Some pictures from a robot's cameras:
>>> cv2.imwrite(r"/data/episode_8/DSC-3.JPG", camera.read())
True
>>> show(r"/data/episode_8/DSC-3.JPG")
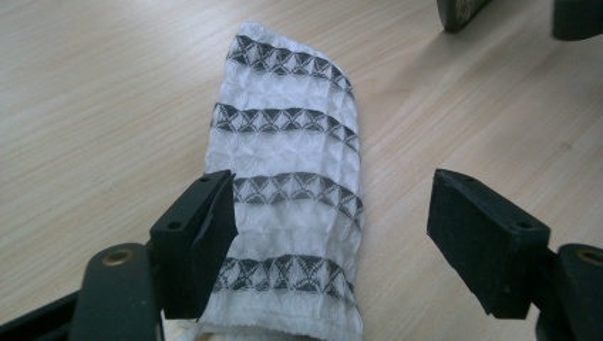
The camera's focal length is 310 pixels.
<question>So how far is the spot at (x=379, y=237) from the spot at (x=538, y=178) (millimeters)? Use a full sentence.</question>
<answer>The segment joining the spot at (x=379, y=237) and the spot at (x=538, y=178) has a length of 97 mm.</answer>
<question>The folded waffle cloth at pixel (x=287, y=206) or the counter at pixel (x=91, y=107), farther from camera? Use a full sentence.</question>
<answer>When the folded waffle cloth at pixel (x=287, y=206) and the counter at pixel (x=91, y=107) are compared by camera distance, the farther is the counter.</answer>
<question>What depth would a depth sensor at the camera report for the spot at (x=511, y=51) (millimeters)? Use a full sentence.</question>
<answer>Measured from the camera, the spot at (x=511, y=51) is 219 mm away.</answer>
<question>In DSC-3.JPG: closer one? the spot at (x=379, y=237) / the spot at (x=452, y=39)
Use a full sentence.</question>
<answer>Weighing the spot at (x=379, y=237) against the spot at (x=452, y=39) for camera distance, the nearer is the spot at (x=379, y=237).</answer>
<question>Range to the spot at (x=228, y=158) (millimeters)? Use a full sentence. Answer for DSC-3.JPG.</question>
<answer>The distance from the camera to the spot at (x=228, y=158) is 143 mm.</answer>
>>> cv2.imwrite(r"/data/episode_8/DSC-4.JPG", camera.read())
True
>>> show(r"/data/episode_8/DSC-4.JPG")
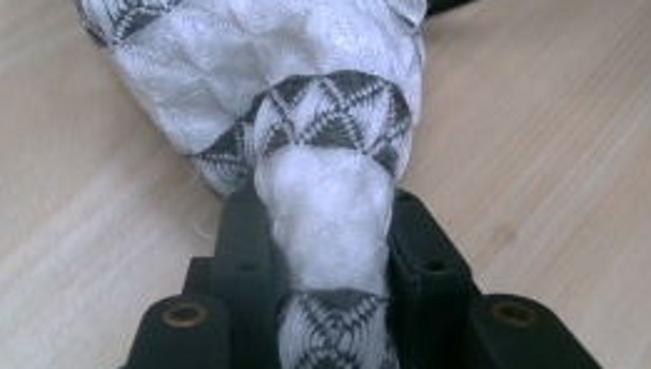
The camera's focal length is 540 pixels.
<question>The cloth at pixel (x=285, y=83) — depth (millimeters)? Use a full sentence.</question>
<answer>As far as I can tell, the cloth at pixel (x=285, y=83) is 79 mm from the camera.</answer>
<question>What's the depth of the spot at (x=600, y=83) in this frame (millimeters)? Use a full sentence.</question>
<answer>The camera is separated from the spot at (x=600, y=83) by 168 mm.</answer>
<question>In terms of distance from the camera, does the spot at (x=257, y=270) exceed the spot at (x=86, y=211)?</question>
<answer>no</answer>
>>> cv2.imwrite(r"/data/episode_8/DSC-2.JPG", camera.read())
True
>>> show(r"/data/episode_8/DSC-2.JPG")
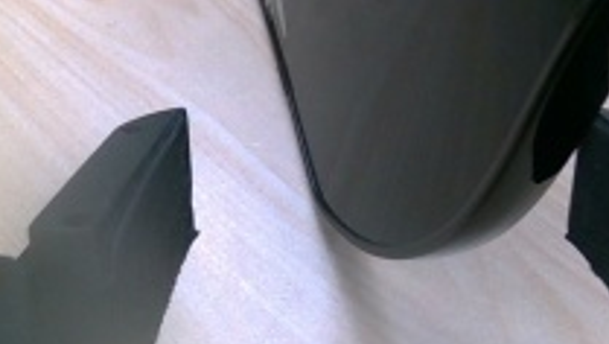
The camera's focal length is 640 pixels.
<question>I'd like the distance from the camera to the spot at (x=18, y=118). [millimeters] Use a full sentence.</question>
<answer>Seen from the camera, the spot at (x=18, y=118) lies at a depth of 205 mm.</answer>
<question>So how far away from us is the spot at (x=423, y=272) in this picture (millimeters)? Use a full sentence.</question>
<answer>The distance from the camera to the spot at (x=423, y=272) comes out to 181 mm.</answer>
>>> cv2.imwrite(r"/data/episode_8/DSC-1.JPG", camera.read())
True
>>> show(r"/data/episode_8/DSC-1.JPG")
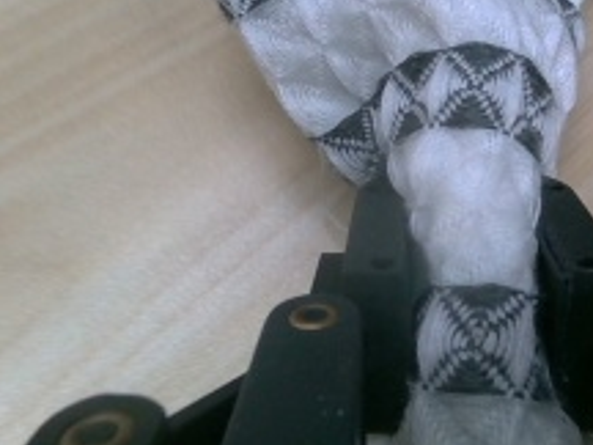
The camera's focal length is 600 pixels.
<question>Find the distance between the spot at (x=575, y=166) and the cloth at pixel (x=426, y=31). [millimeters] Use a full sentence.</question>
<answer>Measured point to point, the spot at (x=575, y=166) and the cloth at pixel (x=426, y=31) are 69 mm apart.</answer>
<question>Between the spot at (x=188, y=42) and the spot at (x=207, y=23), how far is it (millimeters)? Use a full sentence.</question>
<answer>The distance from the spot at (x=207, y=23) to the spot at (x=188, y=42) is 6 mm.</answer>
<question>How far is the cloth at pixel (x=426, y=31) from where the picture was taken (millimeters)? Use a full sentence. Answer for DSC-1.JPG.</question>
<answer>Relative to the camera, the cloth at pixel (x=426, y=31) sits at a depth of 76 mm.</answer>
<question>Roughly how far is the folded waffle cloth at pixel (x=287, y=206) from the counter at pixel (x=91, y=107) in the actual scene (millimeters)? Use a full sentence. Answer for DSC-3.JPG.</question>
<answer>The folded waffle cloth at pixel (x=287, y=206) and the counter at pixel (x=91, y=107) sit about 154 mm from each other.</answer>
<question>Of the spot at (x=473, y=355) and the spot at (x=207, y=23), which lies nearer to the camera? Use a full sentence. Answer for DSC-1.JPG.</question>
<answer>The spot at (x=473, y=355) and the spot at (x=207, y=23) differ in depth, and the closer of them is the spot at (x=473, y=355).</answer>
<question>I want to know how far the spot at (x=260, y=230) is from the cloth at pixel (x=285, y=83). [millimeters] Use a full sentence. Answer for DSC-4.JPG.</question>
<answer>A straight line from the spot at (x=260, y=230) to the cloth at pixel (x=285, y=83) would be 22 mm long.</answer>
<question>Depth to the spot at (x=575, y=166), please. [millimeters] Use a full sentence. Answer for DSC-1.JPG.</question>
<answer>Along the camera's viewing axis, the spot at (x=575, y=166) is 126 mm out.</answer>
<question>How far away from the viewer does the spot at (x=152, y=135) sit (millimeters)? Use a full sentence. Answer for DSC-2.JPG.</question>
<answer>The camera is separated from the spot at (x=152, y=135) by 91 mm.</answer>
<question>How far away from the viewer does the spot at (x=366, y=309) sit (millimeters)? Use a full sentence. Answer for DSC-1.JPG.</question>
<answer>The spot at (x=366, y=309) appears at a camera distance of 72 mm.</answer>
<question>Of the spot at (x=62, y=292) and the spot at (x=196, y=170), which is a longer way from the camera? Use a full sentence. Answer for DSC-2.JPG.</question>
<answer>Measured from the camera, the farther of the spot at (x=62, y=292) and the spot at (x=196, y=170) is the spot at (x=196, y=170).</answer>
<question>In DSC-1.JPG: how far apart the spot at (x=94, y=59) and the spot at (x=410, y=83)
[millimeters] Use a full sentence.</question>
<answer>In the real scene, the spot at (x=94, y=59) and the spot at (x=410, y=83) are separated by 82 mm, point to point.</answer>
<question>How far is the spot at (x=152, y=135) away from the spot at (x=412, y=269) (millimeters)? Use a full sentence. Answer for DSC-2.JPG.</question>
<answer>The distance of the spot at (x=152, y=135) from the spot at (x=412, y=269) is about 109 mm.</answer>
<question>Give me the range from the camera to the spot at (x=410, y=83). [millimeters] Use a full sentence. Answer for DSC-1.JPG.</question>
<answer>The picture puts the spot at (x=410, y=83) at a depth of 77 mm.</answer>
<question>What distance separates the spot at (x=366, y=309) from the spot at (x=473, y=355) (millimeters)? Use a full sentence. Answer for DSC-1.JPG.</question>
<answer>Taking depth into account, the spot at (x=366, y=309) and the spot at (x=473, y=355) are 14 mm apart.</answer>
